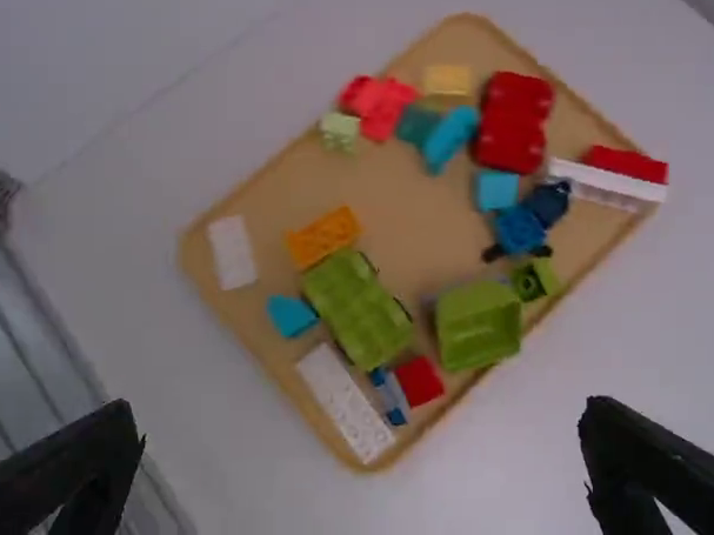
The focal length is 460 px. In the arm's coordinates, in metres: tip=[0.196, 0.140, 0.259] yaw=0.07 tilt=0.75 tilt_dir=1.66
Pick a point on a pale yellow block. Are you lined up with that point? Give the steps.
Pale yellow block: at (447, 82)
Spot straight below the gripper: (370, 403)
Gap right in the image ≈ 0.077 m
Gap up in the image ≈ 0.287 m
Image right, in the arm's axes = (cos(yaw), sin(yaw)) = (cos(0.07), sin(0.07)) = (0.998, 0.070)
Image up, in the arm's axes = (-sin(yaw), cos(yaw)) = (-0.070, 0.998)
Move = gap right × image right + gap up × image up = 0.077 × (0.998, 0.070) + 0.287 × (-0.070, 0.998) = (0.057, 0.292) m
Target = tip + move = (0.196, 0.140) + (0.057, 0.292) = (0.253, 0.432) m
Length of the move = √(0.057² + 0.292²) = 0.298 m
Lined up (within 0.02 m)? 0.298 ≥ 0.02, so no
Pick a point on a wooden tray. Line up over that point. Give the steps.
Wooden tray: at (411, 235)
Spot straight below the gripper: (370, 403)
Gap right in the image ≈ 0.038 m
Gap up in the image ≈ 0.144 m
Image right, in the arm's axes = (cos(yaw), sin(yaw)) = (cos(0.07), sin(0.07)) = (0.998, 0.070)
Image up, in the arm's axes = (-sin(yaw), cos(yaw)) = (-0.070, 0.998)
Move = gap right × image right + gap up × image up = 0.038 × (0.998, 0.070) + 0.144 × (-0.070, 0.998) = (0.028, 0.146) m
Target = tip + move = (0.196, 0.140) + (0.028, 0.146) = (0.224, 0.286) m
Length of the move = √(0.028² + 0.146²) = 0.149 m
Lined up before moving (within 0.02 m)? 0.149 ≥ 0.02, so no
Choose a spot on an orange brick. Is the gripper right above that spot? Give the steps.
Orange brick: at (322, 235)
Spot straight below the gripper: (370, 403)
Gap right in the image ≈ -0.039 m
Gap up in the image ≈ 0.137 m
Image right, in the arm's axes = (cos(yaw), sin(yaw)) = (cos(0.07), sin(0.07)) = (0.998, 0.070)
Image up, in the arm's axes = (-sin(yaw), cos(yaw)) = (-0.070, 0.998)
Move = gap right × image right + gap up × image up = -0.039 × (0.998, 0.070) + 0.137 × (-0.070, 0.998) = (-0.049, 0.134) m
Target = tip + move = (0.196, 0.140) + (-0.049, 0.134) = (0.147, 0.274) m
Length of the move = √((-0.049)² + 0.134²) = 0.143 m
Lined up (within 0.02 m)? 0.143 ≥ 0.02, so no
